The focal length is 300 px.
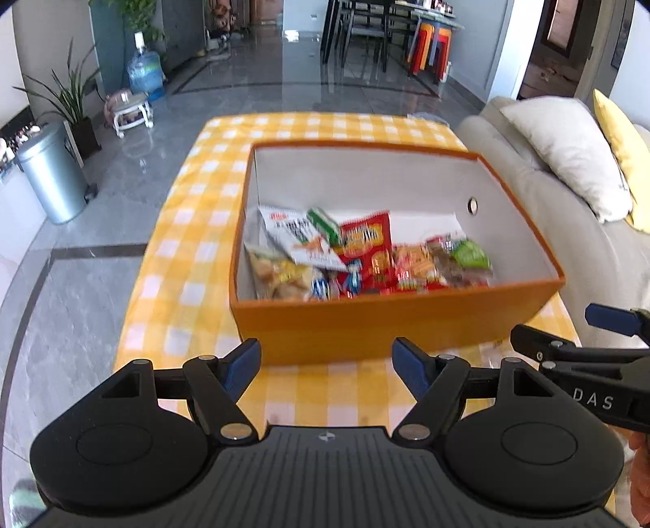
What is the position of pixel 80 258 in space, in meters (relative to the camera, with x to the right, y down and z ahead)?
(-0.884, -0.046, 0.824)

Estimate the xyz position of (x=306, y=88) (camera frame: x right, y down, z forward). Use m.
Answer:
(-0.142, -1.310, 1.885)

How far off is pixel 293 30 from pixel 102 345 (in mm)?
4662

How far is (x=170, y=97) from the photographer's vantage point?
176.7 cm

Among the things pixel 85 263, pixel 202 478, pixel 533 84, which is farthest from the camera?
pixel 533 84

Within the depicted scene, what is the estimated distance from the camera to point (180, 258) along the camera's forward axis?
0.345 meters

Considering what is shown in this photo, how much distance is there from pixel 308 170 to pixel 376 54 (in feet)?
10.527

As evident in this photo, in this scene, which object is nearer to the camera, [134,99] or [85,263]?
[85,263]

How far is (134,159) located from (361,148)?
1.395 metres

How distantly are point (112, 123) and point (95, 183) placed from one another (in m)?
0.688

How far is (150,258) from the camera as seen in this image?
340mm

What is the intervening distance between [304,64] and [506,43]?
1.773m

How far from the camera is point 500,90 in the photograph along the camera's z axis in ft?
5.673

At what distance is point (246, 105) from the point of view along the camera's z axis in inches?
63.90

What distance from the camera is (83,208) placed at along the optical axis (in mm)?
979

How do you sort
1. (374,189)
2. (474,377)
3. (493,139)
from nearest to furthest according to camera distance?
(474,377), (374,189), (493,139)

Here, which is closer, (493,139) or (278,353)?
(278,353)

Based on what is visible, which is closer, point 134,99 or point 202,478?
point 202,478

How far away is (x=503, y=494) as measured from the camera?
3.7 cm

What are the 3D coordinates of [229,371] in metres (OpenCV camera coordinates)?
(-0.035, 0.036, 0.102)

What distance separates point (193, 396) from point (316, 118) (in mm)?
641

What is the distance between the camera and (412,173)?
1.187 feet

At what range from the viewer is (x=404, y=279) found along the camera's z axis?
0.957ft
